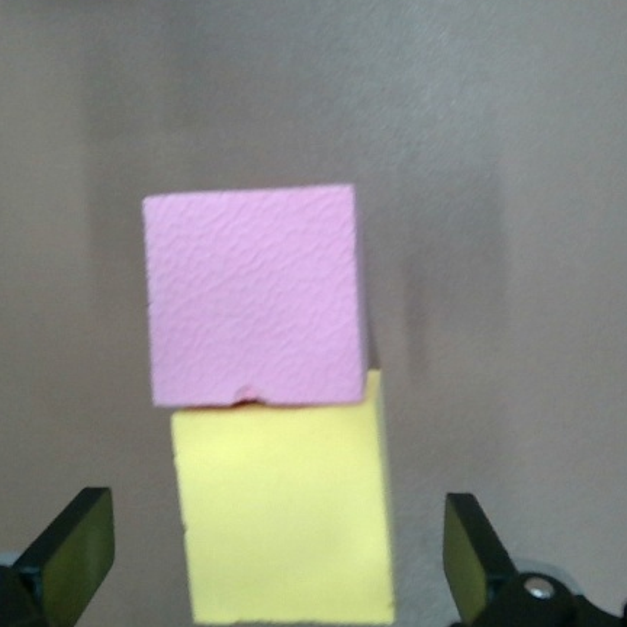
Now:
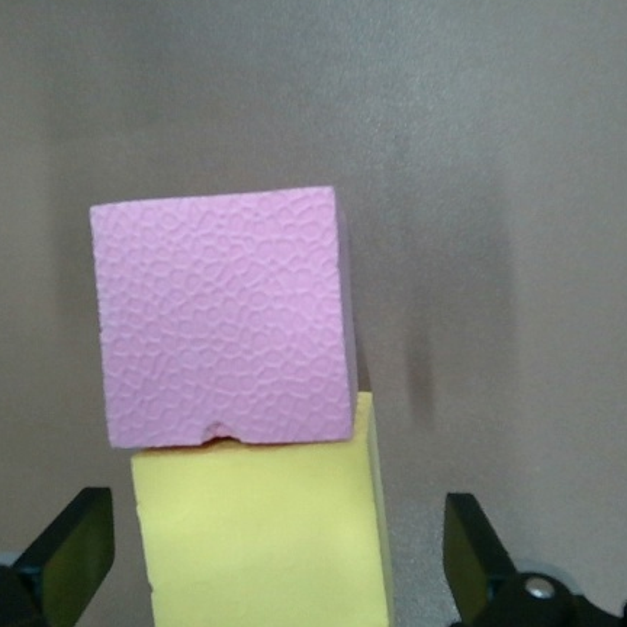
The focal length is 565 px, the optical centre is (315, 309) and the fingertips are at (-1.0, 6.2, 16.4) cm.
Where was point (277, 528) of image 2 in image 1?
[295, 479]
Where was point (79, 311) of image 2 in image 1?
[121, 292]
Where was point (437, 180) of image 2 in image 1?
[444, 182]
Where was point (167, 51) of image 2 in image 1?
[205, 61]
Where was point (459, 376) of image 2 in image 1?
[459, 357]
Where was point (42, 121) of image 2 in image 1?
[91, 121]
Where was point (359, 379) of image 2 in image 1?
[369, 355]
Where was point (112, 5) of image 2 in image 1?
[157, 18]
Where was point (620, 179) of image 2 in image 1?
[609, 185]
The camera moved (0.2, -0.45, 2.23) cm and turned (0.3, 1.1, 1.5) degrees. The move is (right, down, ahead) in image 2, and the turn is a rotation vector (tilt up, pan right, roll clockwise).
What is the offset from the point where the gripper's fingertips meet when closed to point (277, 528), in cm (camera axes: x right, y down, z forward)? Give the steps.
In image 1: (295, 479)
Lens distortion: small
With the camera's turn undone = (295, 479) rotated by (-0.3, -1.1, -1.5) degrees = (289, 483)
Parallax in y = 483 - 528 = -45 px
Pixels from centre = 483 - 309 = 174 px
Depth = (focal length * move down - pixels from centre * move ahead) / parallax = (565 * (-0.45) - 174 * 2.23) / (-45) = (-254.25 - 388.02) / (-45) = -642.27 / (-45) = 14.3 cm
Right of the camera = (x - centre x) * depth / focal length = (277 - 315) * 14.3 / 565 = -1.0 cm
Down from the camera = (y - centre y) * depth / focal length = (528 - 309) * 14.3 / 565 = 5.5 cm
From the fingertips = (right, down, depth) - fingertips = (-1.0, 5.5, 14.3) - (-1.0, 6.2, 16.4) = (0.0, -0.7, -2.1) cm
Would the fingertips close on that exact spot? yes
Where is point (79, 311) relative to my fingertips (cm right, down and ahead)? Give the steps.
In image 1: (121, 292)
Lens distortion: small
With the camera's turn undone = (121, 292) rotated by (-0.3, -1.1, -1.5) degrees = (108, 300)
Parallax in x = 108 - 79 = 29 px
Pixels from centre = 108 - 315 = -207 px
Depth = (focal length * move right - pixels from centre * move ahead) / parallax = (565 * 0.2 - (-207) * 2.23) / 29 = (113 - (-461.61)) / 29 = 574.61 / 29 = 19.8 cm
Right of the camera = (x - centre x) * depth / focal length = (79 - 315) * 19.8 / 565 = -8.3 cm
Down from the camera = (y - centre y) * depth / focal length = (311 - 309) * 19.8 / 565 = 0.1 cm
From the fingertips = (right, down, depth) - fingertips = (-8.3, 0.1, 19.8) - (-1.0, 6.2, 16.4) = (-7.3, -6.1, 3.4) cm
Would the fingertips close on that exact spot? no
